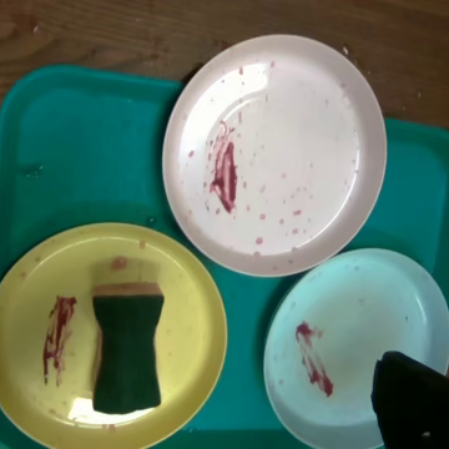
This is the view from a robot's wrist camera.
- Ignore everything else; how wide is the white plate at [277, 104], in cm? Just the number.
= 18.2
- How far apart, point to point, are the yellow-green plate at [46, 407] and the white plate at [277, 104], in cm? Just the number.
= 30.5
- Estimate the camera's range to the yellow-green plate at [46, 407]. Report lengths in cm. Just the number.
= 32.3
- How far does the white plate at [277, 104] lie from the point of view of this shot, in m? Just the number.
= 0.323
